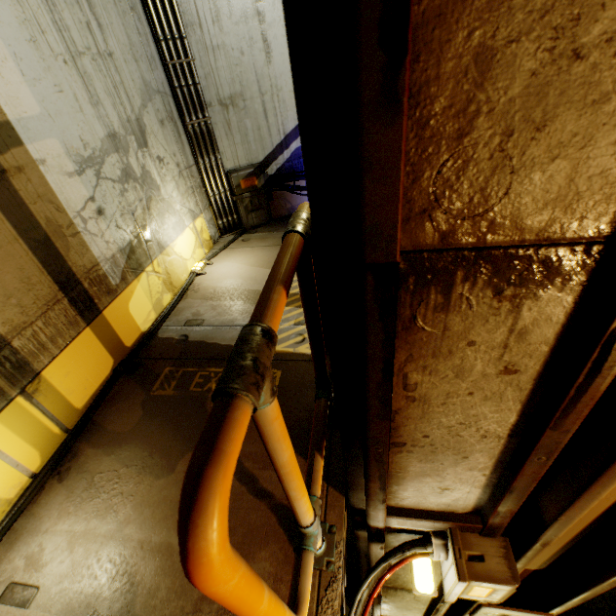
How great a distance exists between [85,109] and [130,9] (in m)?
1.34

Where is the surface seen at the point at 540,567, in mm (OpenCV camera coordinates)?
(1502, 1679, 2006)

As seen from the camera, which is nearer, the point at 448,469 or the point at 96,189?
the point at 448,469

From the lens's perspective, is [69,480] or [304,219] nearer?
[304,219]

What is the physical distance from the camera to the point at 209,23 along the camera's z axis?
339 cm

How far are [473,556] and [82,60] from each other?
13.2 feet

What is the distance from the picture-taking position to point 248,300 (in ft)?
10.5

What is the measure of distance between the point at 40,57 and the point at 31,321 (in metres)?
1.77

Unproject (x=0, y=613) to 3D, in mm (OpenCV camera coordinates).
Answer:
(-1450, 1441, 1471)

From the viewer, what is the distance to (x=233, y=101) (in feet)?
12.6

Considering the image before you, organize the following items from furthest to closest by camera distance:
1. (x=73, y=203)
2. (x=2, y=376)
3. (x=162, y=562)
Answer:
(x=73, y=203), (x=2, y=376), (x=162, y=562)

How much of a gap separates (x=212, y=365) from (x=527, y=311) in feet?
7.54

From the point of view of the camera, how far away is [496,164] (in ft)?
1.74

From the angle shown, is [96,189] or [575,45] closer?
[575,45]

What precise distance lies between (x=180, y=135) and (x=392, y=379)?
4.00 metres

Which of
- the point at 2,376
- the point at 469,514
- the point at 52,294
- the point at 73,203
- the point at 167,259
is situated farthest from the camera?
the point at 167,259

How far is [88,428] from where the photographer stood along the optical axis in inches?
87.9

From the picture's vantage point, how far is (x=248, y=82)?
3821 millimetres

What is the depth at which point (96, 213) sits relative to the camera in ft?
8.26

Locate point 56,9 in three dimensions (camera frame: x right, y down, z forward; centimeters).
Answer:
(-178, -211, 222)

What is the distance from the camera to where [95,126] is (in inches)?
99.0

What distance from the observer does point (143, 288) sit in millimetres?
3023

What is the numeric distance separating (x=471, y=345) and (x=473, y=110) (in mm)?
529
